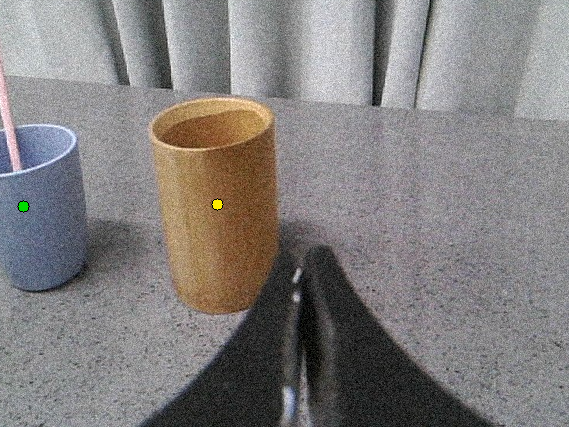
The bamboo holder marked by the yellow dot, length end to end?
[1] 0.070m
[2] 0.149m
2
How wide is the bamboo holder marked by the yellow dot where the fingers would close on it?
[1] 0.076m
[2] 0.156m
1
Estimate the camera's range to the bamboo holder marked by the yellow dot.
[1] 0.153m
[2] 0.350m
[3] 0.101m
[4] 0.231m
2
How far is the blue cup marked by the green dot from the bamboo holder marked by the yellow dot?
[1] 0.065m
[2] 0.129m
2
